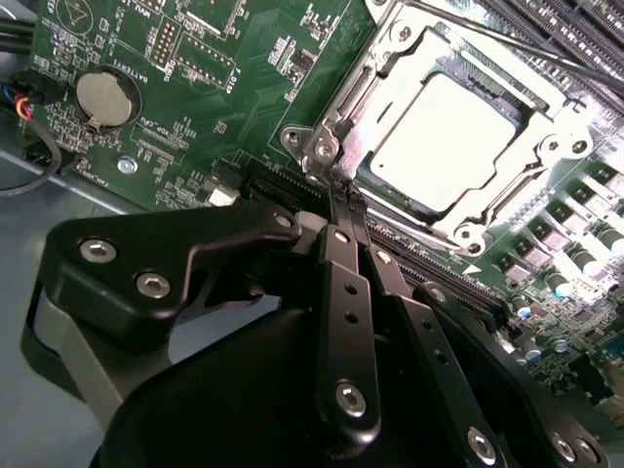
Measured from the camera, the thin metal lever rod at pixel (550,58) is 0.128 meters away.
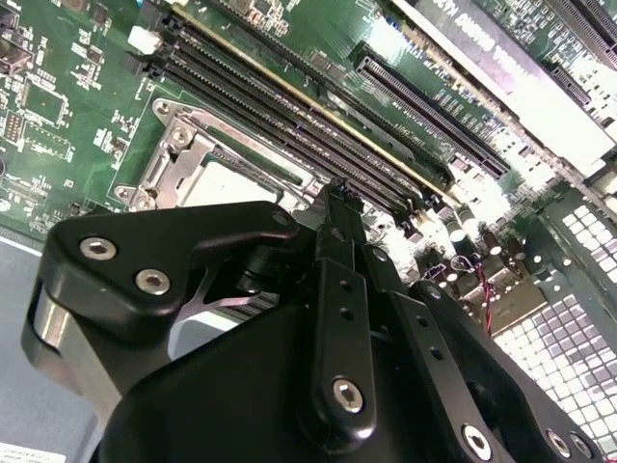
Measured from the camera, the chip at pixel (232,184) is 0.188 meters away.
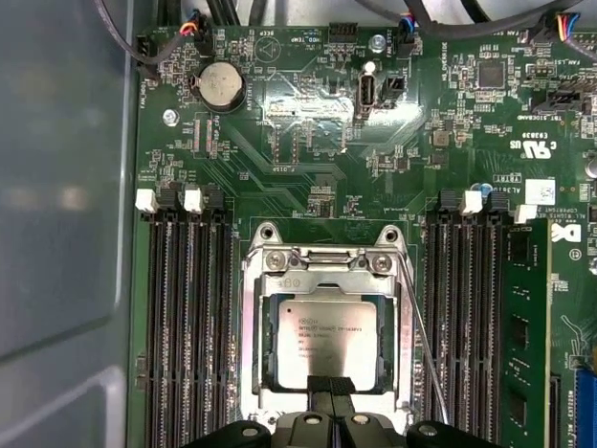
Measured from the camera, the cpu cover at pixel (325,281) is 0.164 meters away.
